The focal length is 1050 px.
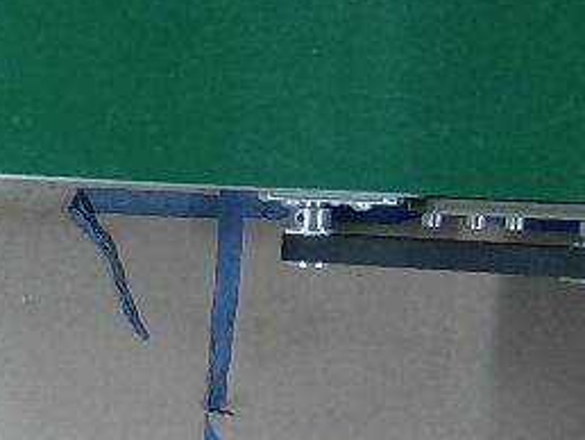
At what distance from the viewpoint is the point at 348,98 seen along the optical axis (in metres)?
0.366

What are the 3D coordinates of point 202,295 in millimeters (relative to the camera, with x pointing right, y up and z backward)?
(-36, -31, -430)

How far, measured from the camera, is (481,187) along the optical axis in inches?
14.68

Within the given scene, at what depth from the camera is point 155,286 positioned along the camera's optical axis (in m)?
0.427

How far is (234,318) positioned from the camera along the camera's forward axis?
1.421 feet

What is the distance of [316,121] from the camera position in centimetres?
36.4

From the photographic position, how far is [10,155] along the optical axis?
348mm

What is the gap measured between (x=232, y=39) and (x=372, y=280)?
129 mm

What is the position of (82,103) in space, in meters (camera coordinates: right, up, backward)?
(-0.069, 0.039, -0.351)

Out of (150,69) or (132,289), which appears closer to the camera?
(150,69)

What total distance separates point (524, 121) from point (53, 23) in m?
0.161

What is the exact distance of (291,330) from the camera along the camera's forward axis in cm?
43.7

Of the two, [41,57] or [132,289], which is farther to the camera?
[132,289]

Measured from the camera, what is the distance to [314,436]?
1.445 ft

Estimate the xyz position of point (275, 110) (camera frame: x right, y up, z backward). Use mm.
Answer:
(-6, 36, -362)

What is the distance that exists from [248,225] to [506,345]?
11.9 centimetres

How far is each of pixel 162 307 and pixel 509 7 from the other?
0.557ft

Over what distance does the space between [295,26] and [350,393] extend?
0.521 feet

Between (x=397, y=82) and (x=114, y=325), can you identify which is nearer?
(x=397, y=82)

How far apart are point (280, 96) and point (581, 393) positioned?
0.637ft

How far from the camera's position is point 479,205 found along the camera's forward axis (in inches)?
14.56
